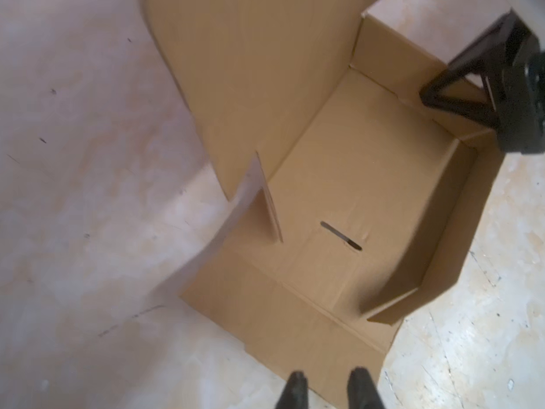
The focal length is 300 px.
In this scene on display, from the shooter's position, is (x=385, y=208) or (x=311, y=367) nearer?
(x=311, y=367)

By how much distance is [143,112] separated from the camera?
1.006ft

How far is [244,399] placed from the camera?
0.718ft

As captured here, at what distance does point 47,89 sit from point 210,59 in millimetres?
285

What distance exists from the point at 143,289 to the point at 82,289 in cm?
4.4

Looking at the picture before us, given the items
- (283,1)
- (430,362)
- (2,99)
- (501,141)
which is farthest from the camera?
(2,99)

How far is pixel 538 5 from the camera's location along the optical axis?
0.149 meters

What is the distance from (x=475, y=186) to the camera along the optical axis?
0.222m

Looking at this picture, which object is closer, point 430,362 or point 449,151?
point 430,362

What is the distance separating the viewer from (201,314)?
0.241 metres

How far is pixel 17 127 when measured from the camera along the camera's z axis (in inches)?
12.04

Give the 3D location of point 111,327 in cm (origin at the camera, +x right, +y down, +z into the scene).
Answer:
(-11.5, 8.6, 24.3)

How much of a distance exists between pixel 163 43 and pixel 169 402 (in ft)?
0.732

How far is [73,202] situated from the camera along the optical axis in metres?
0.279

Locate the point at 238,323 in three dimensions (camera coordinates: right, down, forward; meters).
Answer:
(-0.023, 0.082, 0.225)

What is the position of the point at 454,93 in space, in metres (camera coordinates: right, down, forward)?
(0.156, -0.089, 0.234)

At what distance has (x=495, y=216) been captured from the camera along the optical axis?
25.2cm

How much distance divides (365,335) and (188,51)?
0.206m

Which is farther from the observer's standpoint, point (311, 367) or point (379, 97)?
point (379, 97)

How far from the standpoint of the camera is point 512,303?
0.226 metres

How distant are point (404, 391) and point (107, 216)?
27.2cm

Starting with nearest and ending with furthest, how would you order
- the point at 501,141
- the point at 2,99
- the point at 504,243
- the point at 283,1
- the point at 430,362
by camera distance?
the point at 283,1, the point at 501,141, the point at 430,362, the point at 504,243, the point at 2,99

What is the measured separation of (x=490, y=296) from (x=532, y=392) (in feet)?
0.249
